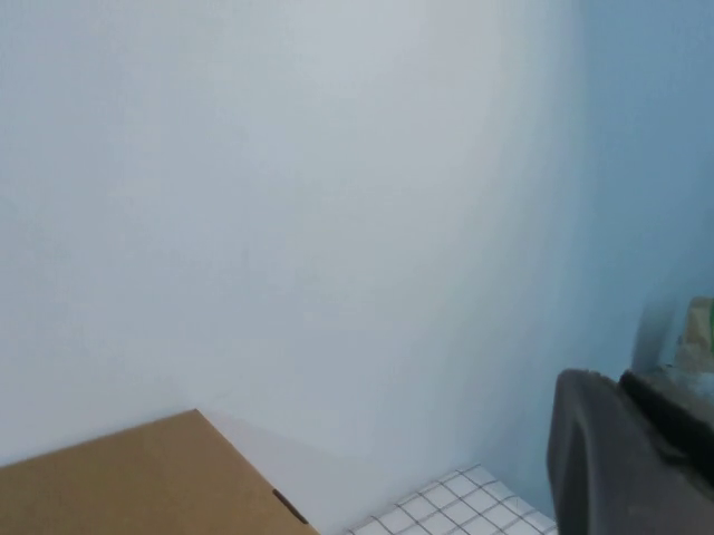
Query: For this image, determine the depth of point (384,180).
Result: 75.9 centimeters
Query: Along the viewing direction, how far away is point (481,87)?
Result: 81.8 centimeters
Query: Relative to the camera, is the pale wall at (278,201) nearer than point (632,161)? Reply YES or NO.
Result: YES
Query: distance camera point (548,138)
Result: 95.1 centimeters
Query: What is the depth value of point (71,200)?
Result: 53.8 centimeters
Query: What's the distance to point (491,99) from the camera position?
Result: 83.8 centimeters
